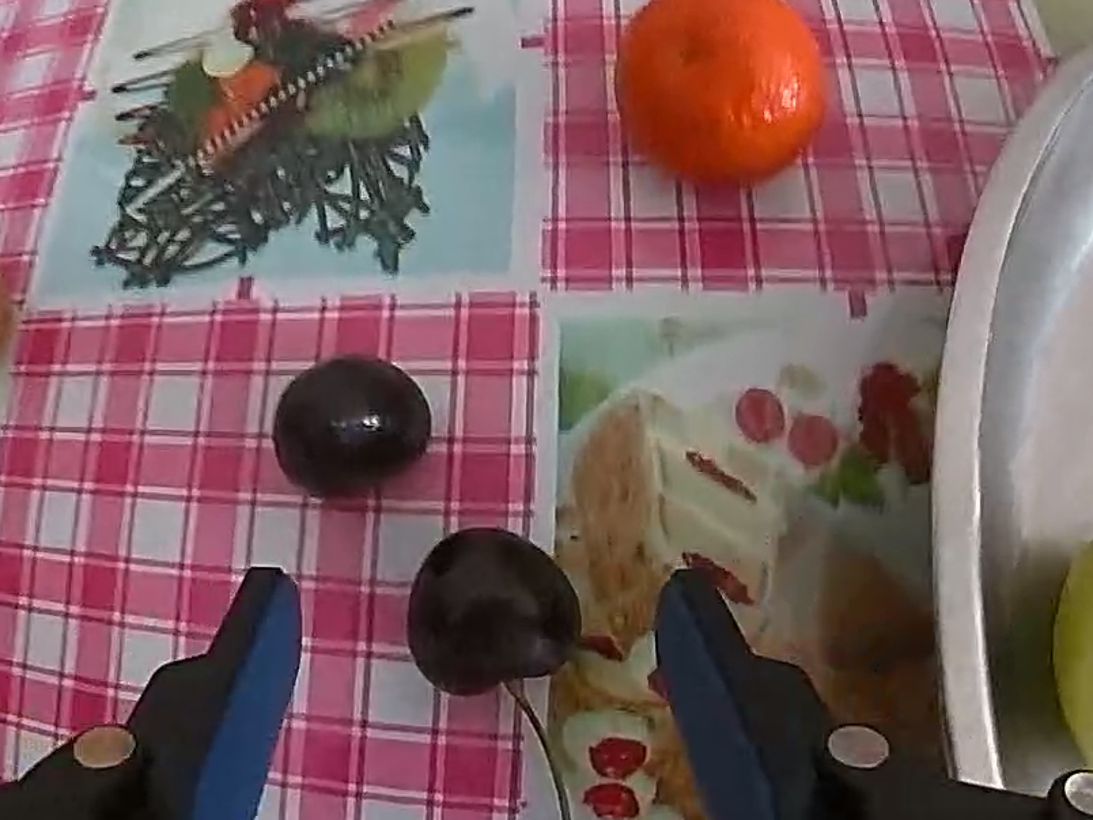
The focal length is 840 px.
what depth is the dark plum near <350, 424> at
[1] 135 mm
[2] 69 mm
[3] 36 mm
[1]
Looking at the dark plum near <350, 424>, how wide is it?
[1] 16 mm
[2] 27 mm
[2]
